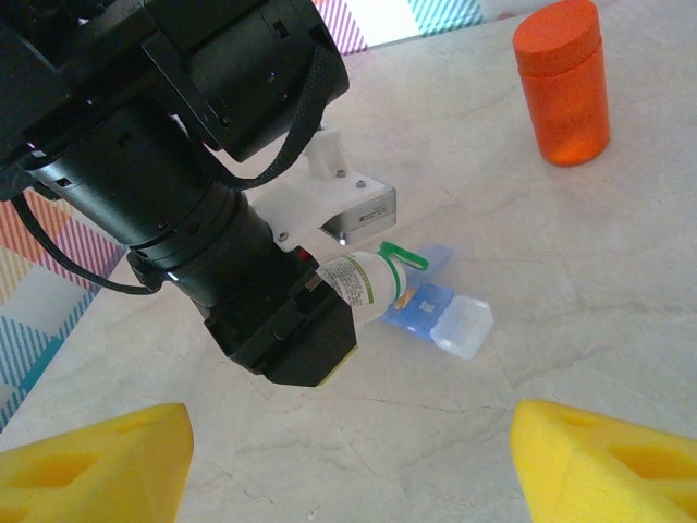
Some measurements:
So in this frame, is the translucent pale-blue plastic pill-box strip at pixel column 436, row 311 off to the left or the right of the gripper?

right

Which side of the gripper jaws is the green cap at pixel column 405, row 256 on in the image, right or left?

right

